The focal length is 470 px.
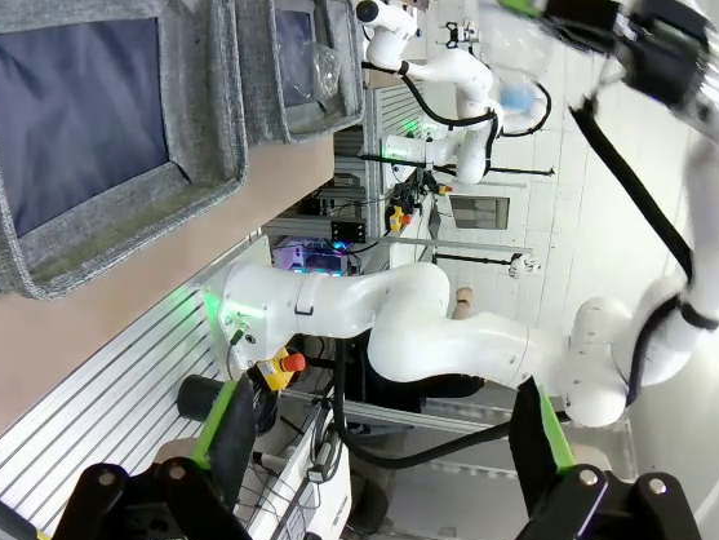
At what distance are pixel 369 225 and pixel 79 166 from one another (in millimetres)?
1606

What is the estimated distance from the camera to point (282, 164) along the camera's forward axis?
2.371 feet

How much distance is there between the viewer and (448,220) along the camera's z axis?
3.02 meters

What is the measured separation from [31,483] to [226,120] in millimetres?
494

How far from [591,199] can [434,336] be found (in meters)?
2.96

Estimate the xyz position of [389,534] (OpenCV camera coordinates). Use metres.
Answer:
(0.195, 1.727, 2.733)

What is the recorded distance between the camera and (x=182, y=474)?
0.303ft

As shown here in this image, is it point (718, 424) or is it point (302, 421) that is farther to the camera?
point (718, 424)

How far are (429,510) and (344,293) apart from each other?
264.7 cm

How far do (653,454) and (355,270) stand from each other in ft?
8.32

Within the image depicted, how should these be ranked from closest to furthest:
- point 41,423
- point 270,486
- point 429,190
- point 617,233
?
point 41,423, point 270,486, point 429,190, point 617,233

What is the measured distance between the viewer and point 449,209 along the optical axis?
2.85 meters

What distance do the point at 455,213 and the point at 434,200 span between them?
0.21 m

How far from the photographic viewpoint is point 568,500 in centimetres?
8.4

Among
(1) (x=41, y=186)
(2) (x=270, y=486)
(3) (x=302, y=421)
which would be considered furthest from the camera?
(3) (x=302, y=421)

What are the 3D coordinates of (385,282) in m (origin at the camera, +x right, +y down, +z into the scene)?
(0.044, 0.021, 0.802)

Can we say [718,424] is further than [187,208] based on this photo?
Yes

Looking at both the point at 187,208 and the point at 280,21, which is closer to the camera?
the point at 187,208

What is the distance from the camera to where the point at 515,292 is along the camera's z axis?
11.892 feet

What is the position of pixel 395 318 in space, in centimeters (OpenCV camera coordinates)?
(5.5, 7.4, 70.9)

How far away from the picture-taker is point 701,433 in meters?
2.15

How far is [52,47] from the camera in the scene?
0.29 meters

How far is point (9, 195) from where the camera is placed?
0.28m
